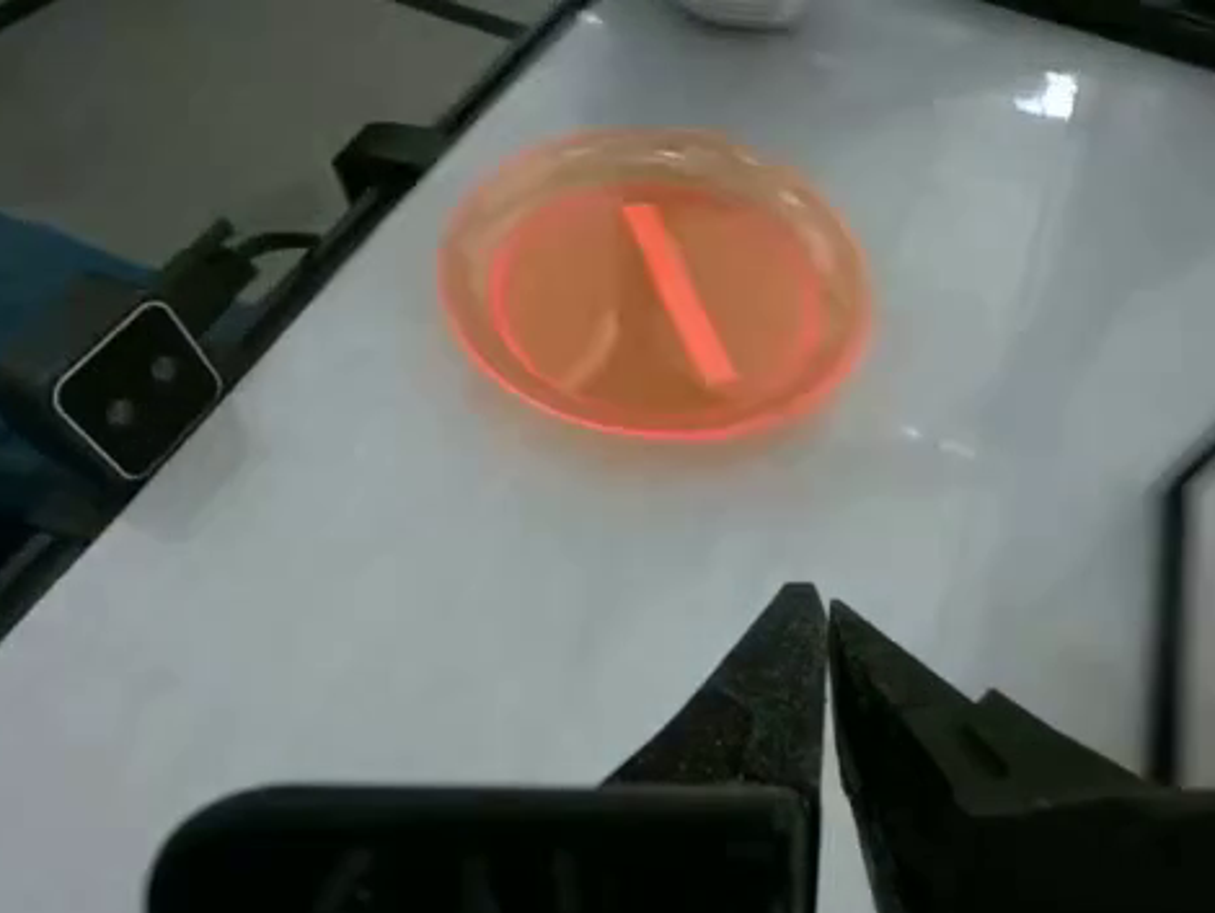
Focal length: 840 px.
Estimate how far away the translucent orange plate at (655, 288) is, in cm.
30.9
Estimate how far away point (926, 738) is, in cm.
6.6
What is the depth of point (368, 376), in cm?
28.1
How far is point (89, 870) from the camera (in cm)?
19.6
